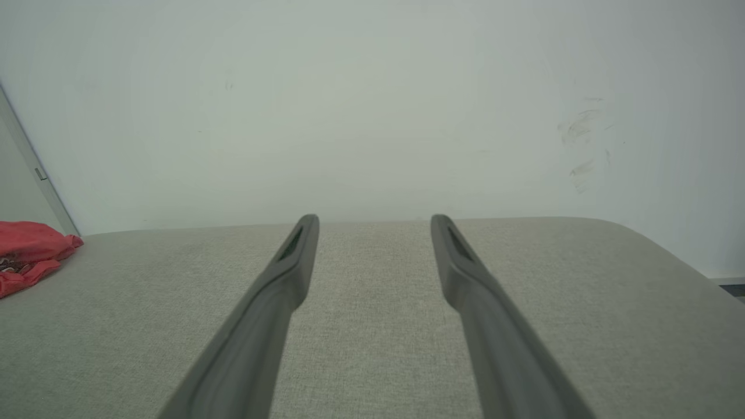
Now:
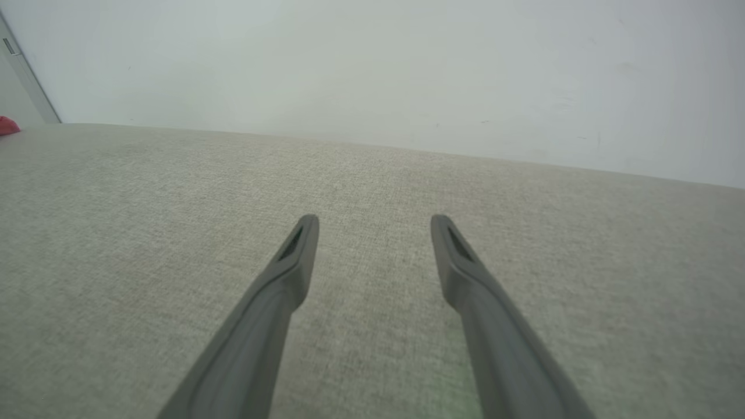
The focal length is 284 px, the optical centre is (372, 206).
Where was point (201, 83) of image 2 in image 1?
[207, 190]
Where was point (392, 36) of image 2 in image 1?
[341, 150]
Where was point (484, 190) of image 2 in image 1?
[395, 242]
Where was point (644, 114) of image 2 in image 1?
[501, 177]
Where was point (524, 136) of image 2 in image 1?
[435, 199]
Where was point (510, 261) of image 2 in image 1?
[399, 272]
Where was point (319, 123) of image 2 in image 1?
[299, 207]
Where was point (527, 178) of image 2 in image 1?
[419, 232]
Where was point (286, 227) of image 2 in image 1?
hidden
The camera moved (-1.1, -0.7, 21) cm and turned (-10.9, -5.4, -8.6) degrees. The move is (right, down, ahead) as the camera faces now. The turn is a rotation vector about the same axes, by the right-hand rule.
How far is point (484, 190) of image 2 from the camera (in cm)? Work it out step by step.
Same point in image 1: (395, 242)
Lens distortion: small
Corrected for the turn = (395, 242) rotated by (10.9, 5.4, 8.6) degrees = (420, 193)
Disparity in x = 420 − 484 = -64 px
Pixels from centre = 420 − 372 = 48 px
Depth = (focal length × move right − pixels from centre × move ahead) / disparity = (284 × (-1.1) − 48 × 21) / (-64) = (-312.4 − 1008) / (-64) = -1320.4 / (-64) = 20.6 cm
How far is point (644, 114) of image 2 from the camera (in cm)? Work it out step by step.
Same point in image 1: (501, 177)
Lens distortion: too large to triangulate
Depth by eye ≈ 37.3 cm
